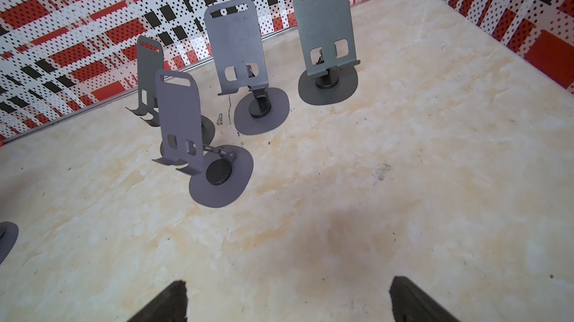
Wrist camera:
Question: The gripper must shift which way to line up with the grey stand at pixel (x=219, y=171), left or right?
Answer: My answer: left.

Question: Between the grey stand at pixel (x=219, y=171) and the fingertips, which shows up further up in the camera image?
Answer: In the camera image, the grey stand at pixel (x=219, y=171) appears further up.

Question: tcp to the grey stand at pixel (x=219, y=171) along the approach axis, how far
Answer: About 17.6 centimetres along the axis.

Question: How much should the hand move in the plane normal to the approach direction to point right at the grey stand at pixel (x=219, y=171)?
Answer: Move the gripper 8.4 centimetres to the left and 2.6 centimetres down.

